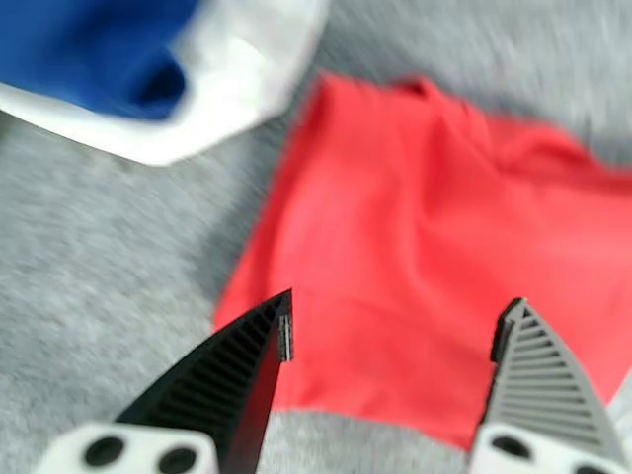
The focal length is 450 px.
Estimate the true distance between pixel (x=223, y=269) and pixel (x=289, y=454). (in mm) -> 115 millimeters
depth from camera for pixel (x=489, y=125)
(in mm) -> 170 millimeters
Give me the range from the camera to pixel (x=289, y=454). (in mm) -> 242 millimeters
Could you work out the distance between pixel (x=365, y=143) and pixel (x=203, y=107)? (in mm) -> 61 millimeters
how far away is pixel (x=489, y=125) from pixel (x=358, y=72)
(in mm) -> 53 millimeters
